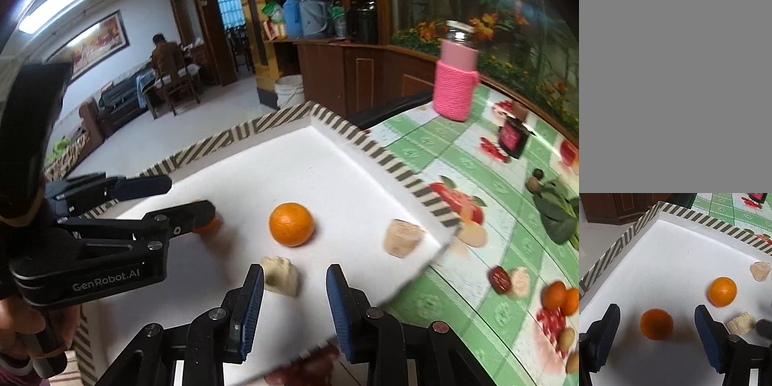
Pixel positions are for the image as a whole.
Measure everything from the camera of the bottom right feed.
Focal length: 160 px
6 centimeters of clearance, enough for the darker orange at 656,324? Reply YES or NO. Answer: YES
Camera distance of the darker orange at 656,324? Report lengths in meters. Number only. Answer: 0.132
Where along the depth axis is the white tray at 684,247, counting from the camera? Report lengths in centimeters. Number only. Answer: 22.6
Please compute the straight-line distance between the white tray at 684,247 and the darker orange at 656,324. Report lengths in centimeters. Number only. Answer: 13.1
